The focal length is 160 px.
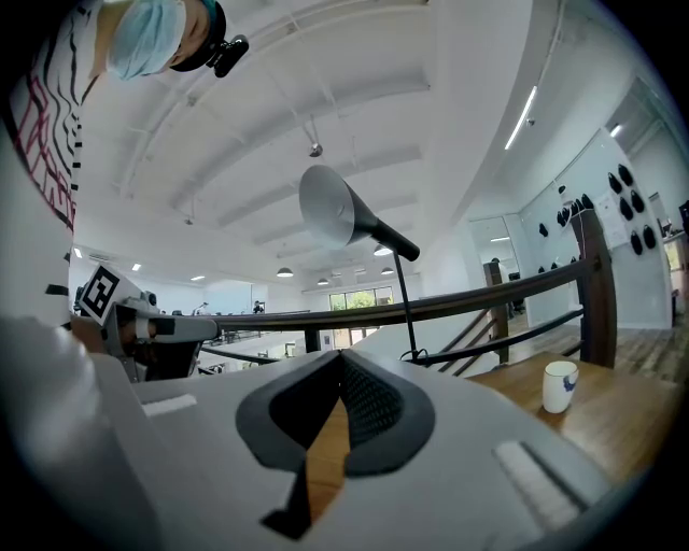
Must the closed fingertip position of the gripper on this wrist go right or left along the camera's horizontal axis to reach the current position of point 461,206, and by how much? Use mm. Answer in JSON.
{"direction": "right", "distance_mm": 1857}

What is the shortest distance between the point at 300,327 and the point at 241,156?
136.76 inches

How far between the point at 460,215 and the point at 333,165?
269.8 cm

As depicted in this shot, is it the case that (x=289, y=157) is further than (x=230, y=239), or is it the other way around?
(x=230, y=239)

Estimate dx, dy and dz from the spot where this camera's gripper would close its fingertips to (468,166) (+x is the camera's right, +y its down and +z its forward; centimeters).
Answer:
(156.2, -133.0, 135.5)

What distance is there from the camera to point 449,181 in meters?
2.13

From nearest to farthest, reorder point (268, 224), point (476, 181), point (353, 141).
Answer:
1. point (476, 181)
2. point (353, 141)
3. point (268, 224)

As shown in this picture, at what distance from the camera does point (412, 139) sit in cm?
251.8

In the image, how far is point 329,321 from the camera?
26.23 inches

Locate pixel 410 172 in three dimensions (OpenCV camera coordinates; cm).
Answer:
(169.2, -238.4, 339.1)

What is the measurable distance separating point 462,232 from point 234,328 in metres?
3.86

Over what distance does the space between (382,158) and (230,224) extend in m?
4.65

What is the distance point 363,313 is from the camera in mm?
645

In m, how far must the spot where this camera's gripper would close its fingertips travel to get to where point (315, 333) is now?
0.67

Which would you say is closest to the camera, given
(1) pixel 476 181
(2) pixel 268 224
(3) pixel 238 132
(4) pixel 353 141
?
(1) pixel 476 181

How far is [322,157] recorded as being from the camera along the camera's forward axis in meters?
2.89

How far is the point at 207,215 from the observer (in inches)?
150.32

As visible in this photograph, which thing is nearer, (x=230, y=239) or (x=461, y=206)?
(x=461, y=206)

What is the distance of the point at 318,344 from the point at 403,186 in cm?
447.9

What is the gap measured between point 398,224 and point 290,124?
14.959 ft

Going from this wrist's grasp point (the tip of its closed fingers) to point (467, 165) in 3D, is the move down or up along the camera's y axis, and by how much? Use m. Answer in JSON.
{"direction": "up", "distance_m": 1.354}

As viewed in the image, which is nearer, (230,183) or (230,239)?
(230,183)

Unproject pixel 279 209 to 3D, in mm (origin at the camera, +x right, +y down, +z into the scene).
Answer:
(-1741, -1781, 4325)

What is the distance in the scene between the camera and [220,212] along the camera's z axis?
3936 millimetres

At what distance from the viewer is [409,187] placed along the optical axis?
3.95 metres

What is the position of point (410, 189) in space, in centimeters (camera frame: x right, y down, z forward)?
(194.1, -226.0, 402.0)

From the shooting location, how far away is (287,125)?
6.843 feet
